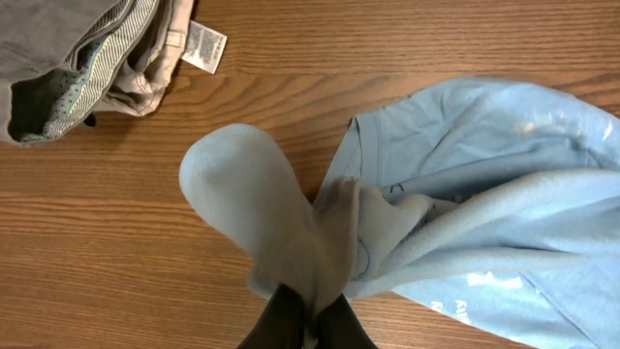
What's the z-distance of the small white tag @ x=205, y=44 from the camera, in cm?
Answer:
29.2 centimeters
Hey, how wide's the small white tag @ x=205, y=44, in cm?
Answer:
3.6 centimeters
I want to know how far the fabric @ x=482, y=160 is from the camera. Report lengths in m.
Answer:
0.268 meters
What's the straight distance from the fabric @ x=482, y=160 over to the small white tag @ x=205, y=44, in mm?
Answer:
269 millimeters
